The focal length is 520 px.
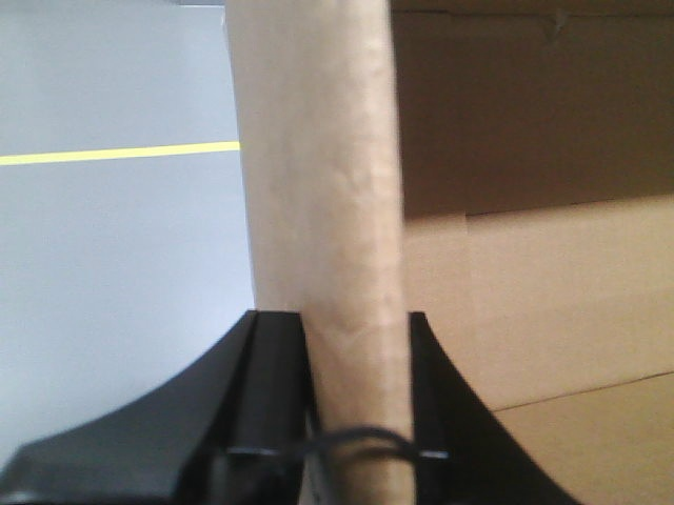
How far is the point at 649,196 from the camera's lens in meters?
0.37

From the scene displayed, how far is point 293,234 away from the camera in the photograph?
0.389 feet

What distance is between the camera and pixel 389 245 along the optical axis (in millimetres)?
81

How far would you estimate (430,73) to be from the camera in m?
0.33

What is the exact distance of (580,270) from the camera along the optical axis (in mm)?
355

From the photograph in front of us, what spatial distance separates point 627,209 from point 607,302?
66mm

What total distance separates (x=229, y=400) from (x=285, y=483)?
0.047 feet

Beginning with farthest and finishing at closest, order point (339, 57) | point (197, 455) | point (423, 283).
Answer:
point (423, 283), point (339, 57), point (197, 455)

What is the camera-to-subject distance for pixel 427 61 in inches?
13.00

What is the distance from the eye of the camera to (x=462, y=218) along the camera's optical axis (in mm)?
332

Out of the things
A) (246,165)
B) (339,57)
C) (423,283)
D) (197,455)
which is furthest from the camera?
(423,283)

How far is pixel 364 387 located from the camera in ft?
0.27

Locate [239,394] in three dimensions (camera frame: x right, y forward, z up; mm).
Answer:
(-14, 83, -26)

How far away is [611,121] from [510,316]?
6.13 inches

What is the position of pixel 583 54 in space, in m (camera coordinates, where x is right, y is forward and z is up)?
(0.177, 0.361, 0.120)

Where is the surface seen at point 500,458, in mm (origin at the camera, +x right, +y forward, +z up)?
(24, 71, -31)

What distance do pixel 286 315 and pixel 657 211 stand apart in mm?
361

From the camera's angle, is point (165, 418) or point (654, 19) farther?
point (654, 19)

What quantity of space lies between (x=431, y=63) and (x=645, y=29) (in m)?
0.17

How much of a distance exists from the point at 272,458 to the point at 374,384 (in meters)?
0.02

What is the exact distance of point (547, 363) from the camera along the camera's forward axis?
34.2 centimetres

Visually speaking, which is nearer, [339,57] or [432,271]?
[339,57]

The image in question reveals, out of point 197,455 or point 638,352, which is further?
point 638,352
